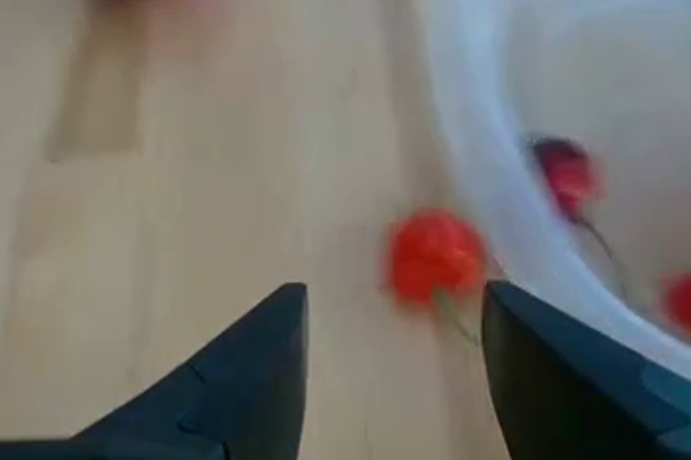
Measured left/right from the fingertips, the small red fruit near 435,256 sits 0.013 metres right.
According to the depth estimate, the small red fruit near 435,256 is 0.161 metres from the camera.
